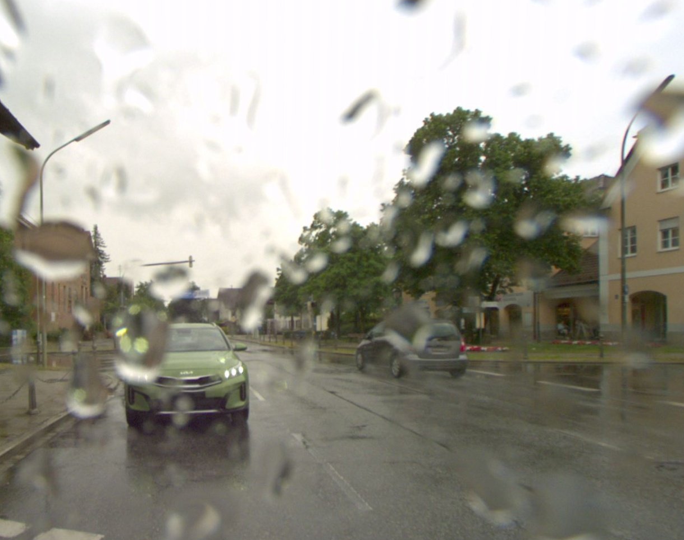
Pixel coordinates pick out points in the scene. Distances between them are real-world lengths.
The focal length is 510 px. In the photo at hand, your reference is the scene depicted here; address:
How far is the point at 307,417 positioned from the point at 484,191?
76.1 feet

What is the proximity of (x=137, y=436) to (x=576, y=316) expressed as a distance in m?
40.6

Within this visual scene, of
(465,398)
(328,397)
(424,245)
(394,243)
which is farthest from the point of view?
(394,243)

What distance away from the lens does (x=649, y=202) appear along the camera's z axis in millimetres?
33947

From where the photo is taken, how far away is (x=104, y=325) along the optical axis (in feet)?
221

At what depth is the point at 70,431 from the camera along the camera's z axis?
6.89m

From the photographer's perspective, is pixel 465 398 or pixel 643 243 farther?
pixel 643 243

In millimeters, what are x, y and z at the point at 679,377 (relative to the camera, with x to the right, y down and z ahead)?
(16152, 5750, 31601)

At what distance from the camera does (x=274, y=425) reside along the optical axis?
7.74m

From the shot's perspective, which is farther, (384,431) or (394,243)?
(394,243)

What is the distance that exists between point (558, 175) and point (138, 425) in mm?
31705

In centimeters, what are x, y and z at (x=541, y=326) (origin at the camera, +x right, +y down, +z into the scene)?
(1103, 359, 3498)

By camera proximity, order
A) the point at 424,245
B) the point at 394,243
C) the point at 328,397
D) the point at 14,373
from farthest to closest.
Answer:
the point at 394,243, the point at 424,245, the point at 14,373, the point at 328,397

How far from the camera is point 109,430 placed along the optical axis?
7.05m

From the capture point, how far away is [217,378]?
675cm

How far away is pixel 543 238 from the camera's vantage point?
30.8m

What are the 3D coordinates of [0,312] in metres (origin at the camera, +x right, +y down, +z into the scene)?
(-25.77, 2.92, 33.46)

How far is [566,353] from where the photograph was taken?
85.5 feet

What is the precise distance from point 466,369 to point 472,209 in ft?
55.4

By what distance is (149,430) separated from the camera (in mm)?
7053

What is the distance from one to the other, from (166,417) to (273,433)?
1678mm

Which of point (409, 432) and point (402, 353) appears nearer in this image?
point (409, 432)

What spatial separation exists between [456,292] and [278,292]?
38.0 metres
